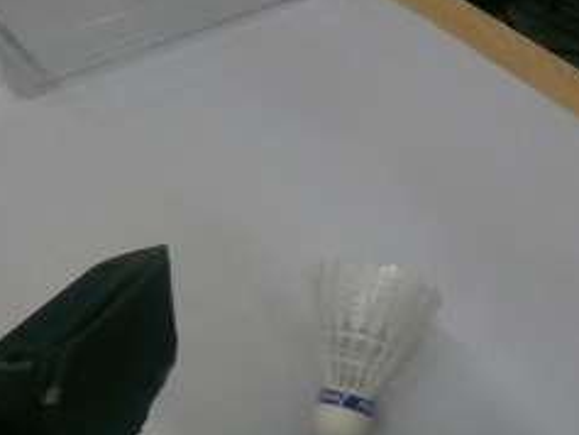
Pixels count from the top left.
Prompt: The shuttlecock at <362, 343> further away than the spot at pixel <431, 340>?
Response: Nope.

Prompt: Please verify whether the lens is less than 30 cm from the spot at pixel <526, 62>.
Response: Nope.

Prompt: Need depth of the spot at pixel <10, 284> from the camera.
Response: Approx. 28.1 cm.

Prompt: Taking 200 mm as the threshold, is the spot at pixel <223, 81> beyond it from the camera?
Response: Yep.

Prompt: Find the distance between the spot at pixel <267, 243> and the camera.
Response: Approx. 30.6 cm.

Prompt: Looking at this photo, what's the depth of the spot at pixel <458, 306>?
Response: Approx. 28.5 cm.

